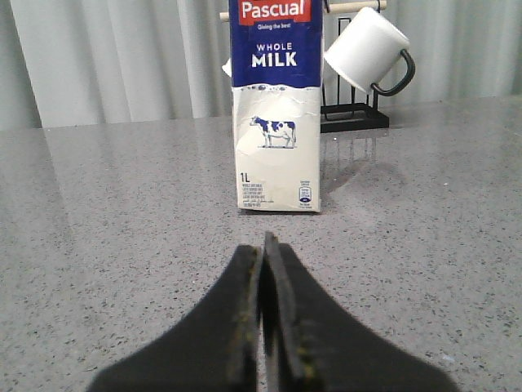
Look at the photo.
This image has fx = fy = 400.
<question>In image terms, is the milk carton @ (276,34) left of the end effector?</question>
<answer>no</answer>
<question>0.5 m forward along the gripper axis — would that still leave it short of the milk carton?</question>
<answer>no</answer>
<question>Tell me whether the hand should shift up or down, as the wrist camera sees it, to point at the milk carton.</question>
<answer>up</answer>
